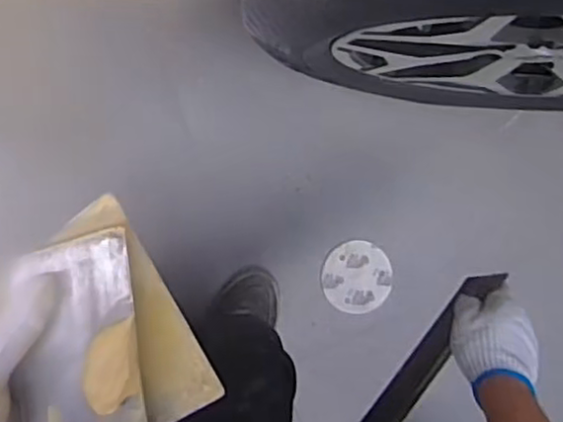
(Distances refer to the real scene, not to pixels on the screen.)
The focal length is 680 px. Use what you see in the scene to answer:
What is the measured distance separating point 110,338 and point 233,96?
77.7cm

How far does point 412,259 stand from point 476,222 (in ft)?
0.43

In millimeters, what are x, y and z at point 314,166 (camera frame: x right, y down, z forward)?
(54, -74, 1147)

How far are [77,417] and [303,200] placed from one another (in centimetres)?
78.6

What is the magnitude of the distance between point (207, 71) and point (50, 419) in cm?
78.7

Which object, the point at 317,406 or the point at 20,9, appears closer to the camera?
the point at 20,9

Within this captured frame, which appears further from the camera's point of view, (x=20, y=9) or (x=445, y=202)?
(x=445, y=202)

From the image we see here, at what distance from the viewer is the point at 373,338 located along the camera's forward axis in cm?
118.4

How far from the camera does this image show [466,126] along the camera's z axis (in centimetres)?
116.1

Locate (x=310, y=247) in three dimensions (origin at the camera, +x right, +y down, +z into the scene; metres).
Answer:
(0.048, 0.061, 1.158)

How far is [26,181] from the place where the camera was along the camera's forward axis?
3.609ft

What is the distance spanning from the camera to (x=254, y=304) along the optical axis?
1062mm

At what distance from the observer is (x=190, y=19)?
106.1cm

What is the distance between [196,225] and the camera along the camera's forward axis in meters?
1.15

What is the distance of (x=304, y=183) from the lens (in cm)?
114.2

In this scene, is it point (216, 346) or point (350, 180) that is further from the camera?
point (350, 180)

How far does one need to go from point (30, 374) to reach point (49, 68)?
30.62 inches

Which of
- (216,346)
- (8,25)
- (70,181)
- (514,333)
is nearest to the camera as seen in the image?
(216,346)

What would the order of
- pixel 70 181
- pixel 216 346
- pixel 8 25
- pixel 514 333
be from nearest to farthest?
pixel 216 346 → pixel 514 333 → pixel 8 25 → pixel 70 181

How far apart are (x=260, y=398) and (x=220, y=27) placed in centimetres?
64.7

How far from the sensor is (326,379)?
1174 mm

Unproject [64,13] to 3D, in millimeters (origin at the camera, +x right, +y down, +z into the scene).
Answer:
(-339, -309, 1039)

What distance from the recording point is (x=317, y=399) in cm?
117.1
